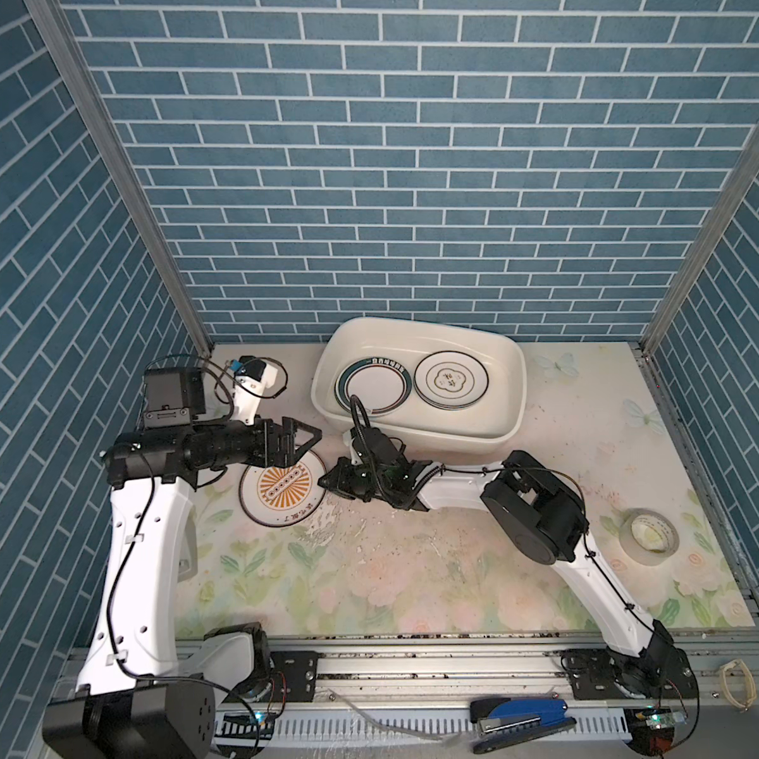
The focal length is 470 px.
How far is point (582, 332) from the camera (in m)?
1.26
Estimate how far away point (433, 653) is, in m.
0.79
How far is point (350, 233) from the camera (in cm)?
102.5
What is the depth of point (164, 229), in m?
1.01
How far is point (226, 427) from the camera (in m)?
0.60
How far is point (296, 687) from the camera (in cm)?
73.5
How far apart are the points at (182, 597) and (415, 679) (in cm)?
43.5
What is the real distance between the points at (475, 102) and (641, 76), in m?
0.28
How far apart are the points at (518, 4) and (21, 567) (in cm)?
111.7
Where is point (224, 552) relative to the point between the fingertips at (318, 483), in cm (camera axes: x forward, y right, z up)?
-7.3, -16.4, -11.6
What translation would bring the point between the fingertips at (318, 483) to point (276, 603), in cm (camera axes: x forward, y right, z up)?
-13.2, -4.8, -18.6
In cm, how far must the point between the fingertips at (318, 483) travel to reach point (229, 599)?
25.8
